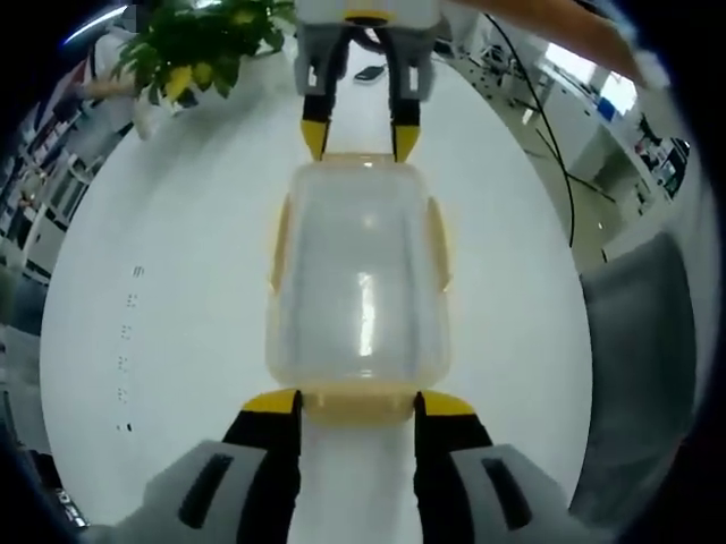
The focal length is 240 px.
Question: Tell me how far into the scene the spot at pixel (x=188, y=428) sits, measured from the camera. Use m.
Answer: Its depth is about 0.160 meters.

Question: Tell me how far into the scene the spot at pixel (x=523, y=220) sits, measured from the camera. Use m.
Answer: Its depth is about 0.253 meters.

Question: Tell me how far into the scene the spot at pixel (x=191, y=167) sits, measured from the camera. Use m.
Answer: Its depth is about 0.292 meters.

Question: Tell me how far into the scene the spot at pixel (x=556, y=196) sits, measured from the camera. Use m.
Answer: Its depth is about 1.398 meters.

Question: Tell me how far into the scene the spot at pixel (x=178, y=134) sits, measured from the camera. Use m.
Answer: Its depth is about 0.347 meters.

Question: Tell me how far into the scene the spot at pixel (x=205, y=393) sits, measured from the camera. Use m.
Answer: Its depth is about 0.176 meters.

